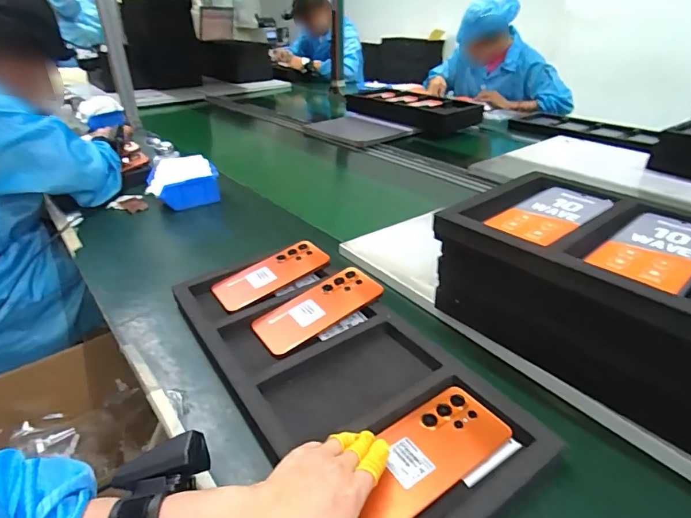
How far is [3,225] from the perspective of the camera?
92.8 cm

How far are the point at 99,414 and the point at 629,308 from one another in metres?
1.04

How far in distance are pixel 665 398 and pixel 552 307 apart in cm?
11.5

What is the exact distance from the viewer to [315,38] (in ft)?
7.82

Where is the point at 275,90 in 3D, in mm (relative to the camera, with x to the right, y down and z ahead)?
(-346, -842, 2192)

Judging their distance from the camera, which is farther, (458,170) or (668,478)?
(458,170)

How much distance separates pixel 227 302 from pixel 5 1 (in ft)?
2.63

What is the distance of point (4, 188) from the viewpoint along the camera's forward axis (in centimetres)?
85.8

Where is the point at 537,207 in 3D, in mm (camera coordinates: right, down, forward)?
(221, -59, 505)

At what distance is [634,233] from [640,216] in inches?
1.69

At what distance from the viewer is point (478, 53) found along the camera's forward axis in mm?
1774

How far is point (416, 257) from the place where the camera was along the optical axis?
843mm

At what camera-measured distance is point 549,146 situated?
4.348 ft

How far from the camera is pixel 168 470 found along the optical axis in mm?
336

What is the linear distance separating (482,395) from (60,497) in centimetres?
37.5

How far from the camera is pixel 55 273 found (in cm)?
103.6

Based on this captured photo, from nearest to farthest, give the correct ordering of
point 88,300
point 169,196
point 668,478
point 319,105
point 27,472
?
point 27,472 → point 668,478 → point 169,196 → point 88,300 → point 319,105

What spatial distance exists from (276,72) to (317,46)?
0.887ft

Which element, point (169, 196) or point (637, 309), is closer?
point (637, 309)

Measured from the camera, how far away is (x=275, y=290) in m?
0.63

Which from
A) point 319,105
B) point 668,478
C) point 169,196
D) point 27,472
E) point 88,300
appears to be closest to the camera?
point 27,472

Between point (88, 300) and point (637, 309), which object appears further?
point (88, 300)

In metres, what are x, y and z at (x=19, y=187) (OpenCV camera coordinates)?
(-0.639, -0.140, 0.861)
